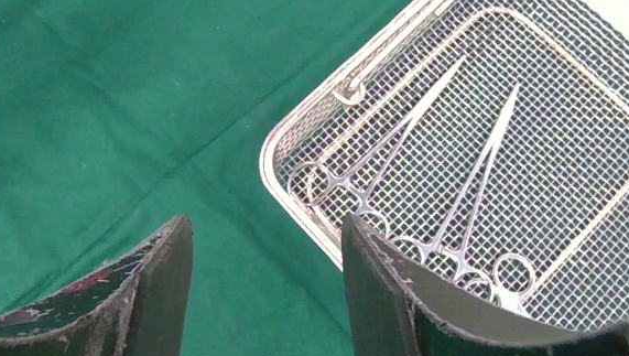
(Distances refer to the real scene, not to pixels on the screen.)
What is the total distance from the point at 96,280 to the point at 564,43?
1.194ft

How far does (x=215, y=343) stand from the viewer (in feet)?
0.98

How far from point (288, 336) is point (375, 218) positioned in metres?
0.09

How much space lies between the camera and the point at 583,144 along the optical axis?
13.38 inches

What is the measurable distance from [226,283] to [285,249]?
0.04 metres

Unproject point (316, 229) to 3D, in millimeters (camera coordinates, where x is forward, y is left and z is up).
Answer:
(251, -1, -27)

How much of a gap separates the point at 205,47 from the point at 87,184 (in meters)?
0.13

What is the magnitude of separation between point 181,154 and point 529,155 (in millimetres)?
237

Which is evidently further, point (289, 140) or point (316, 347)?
point (316, 347)

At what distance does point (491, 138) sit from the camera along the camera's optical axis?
1.083 feet

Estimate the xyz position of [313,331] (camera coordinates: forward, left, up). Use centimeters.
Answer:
(30.4, 0.1, -9.6)

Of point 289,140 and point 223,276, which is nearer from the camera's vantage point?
point 289,140

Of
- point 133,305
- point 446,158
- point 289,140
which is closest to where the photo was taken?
point 133,305

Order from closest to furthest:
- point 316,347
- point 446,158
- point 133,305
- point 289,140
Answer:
point 133,305 → point 289,140 → point 316,347 → point 446,158

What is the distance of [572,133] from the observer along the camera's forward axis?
1.116 feet

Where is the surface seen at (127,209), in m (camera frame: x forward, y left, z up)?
(0.309, 0.125, -0.021)

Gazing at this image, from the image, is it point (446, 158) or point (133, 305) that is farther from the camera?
point (446, 158)

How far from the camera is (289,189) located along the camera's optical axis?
0.31m

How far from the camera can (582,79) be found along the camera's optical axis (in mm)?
348

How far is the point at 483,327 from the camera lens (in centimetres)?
7.0

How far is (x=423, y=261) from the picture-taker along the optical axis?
309mm

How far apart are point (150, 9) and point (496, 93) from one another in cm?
25.6

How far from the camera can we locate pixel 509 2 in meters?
0.36
